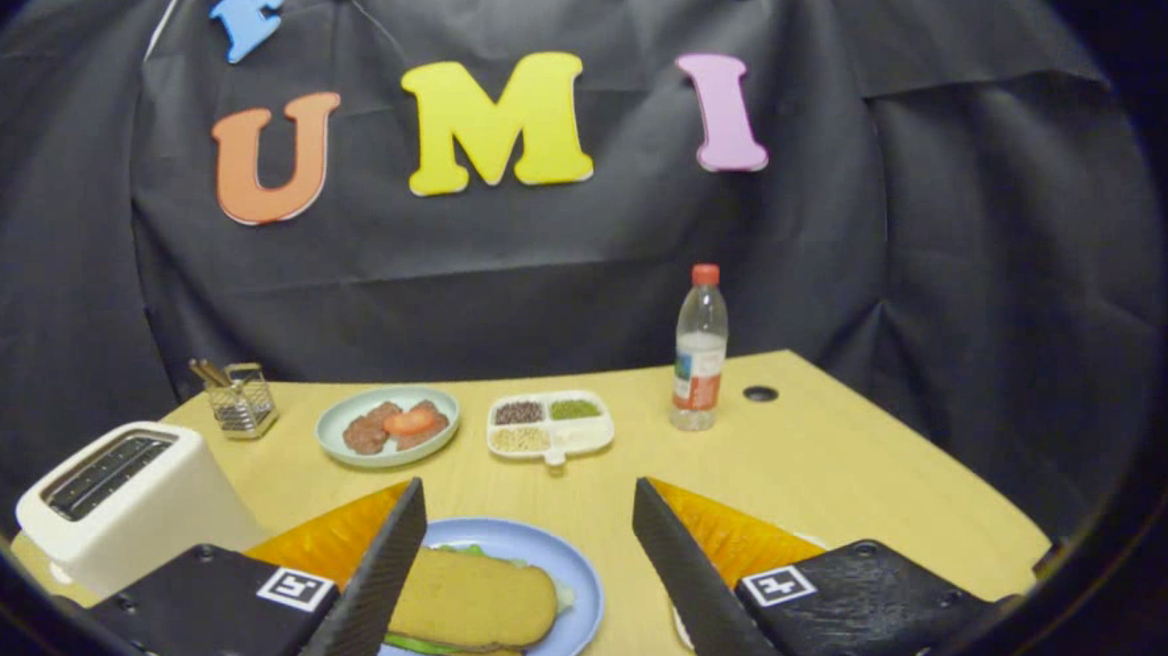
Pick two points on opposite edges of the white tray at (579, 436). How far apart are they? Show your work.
Physical size ≈ 16.4 cm
Edge pixels: (485, 435), (614, 423)
Size in pixels = √((614 - 485)² + (435 - 423)²) = 130 px
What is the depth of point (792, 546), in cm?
8.0
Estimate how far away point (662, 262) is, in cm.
82.1
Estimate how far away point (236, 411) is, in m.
0.48
